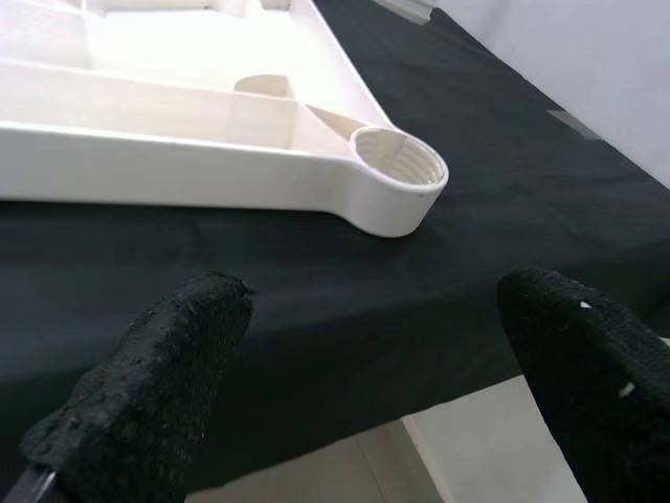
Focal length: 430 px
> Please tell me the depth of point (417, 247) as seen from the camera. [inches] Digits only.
9.9
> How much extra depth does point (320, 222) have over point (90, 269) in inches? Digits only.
2.5
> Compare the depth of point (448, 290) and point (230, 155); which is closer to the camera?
point (230, 155)
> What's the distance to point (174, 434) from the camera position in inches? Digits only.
2.6
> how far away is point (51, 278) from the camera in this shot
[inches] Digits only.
6.7
